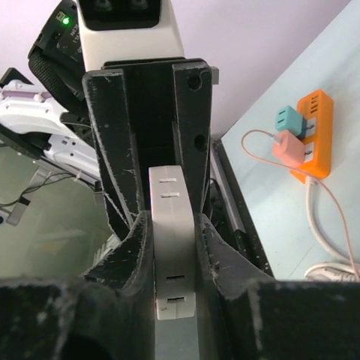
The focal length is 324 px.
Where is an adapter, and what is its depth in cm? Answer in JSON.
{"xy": [172, 256], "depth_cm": 12.4}
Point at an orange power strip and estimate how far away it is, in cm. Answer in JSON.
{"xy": [316, 127], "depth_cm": 49.0}
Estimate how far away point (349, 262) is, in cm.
37.5
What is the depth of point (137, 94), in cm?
18.1
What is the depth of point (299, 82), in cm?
64.4
